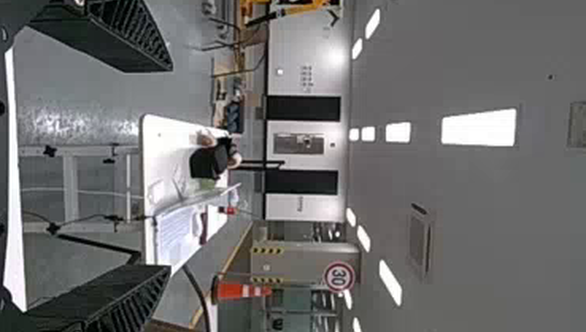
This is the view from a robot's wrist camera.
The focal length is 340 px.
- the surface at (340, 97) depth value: 9.6m
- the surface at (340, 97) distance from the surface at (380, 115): 3.5m
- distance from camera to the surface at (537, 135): 2.2m
